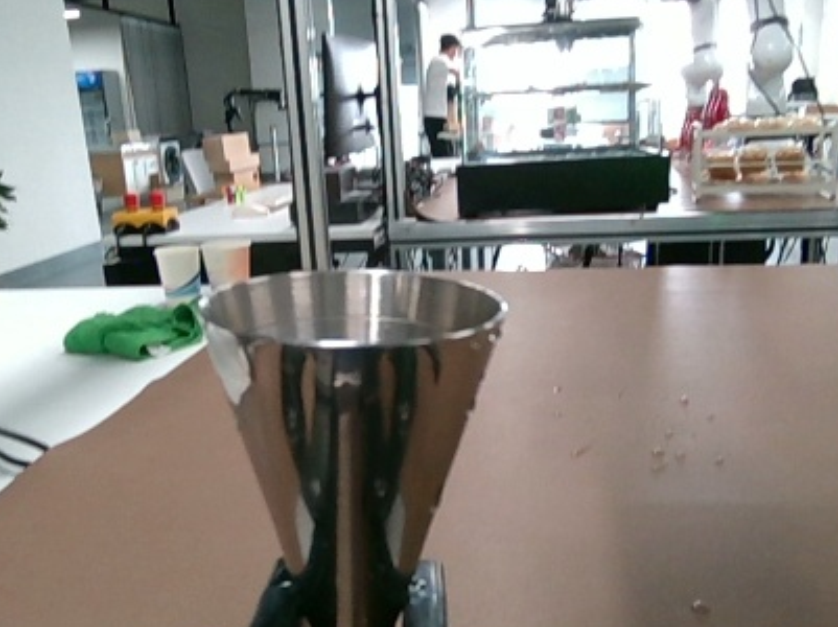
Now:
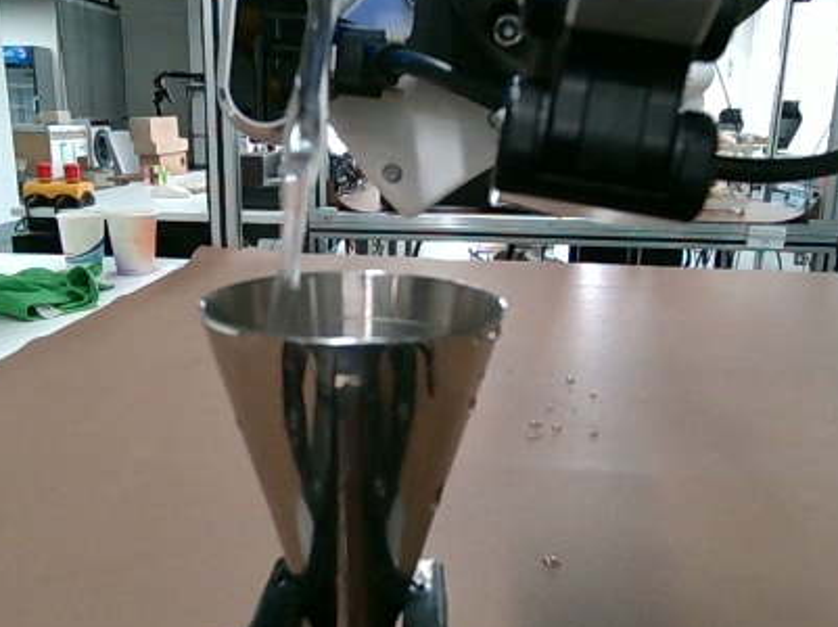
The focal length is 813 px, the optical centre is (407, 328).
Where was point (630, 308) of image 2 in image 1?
[730, 315]
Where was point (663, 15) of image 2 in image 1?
moved
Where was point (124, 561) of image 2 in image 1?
hidden
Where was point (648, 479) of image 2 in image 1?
[782, 511]
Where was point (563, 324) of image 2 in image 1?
[665, 338]
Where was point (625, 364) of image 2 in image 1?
[737, 380]
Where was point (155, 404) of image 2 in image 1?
hidden
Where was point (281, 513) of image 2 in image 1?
on the gripper
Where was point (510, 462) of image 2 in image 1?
[638, 498]
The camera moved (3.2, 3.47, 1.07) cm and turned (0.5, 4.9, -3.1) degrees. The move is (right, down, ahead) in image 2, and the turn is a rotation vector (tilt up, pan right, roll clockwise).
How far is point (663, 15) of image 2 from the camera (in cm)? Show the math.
In image 1: it moved, so can't triangulate
Estimated depth ≈ 13.2 cm
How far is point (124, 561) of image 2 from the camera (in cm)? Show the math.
In image 1: hidden, so can't triangulate
Estimated depth ≈ 40.8 cm
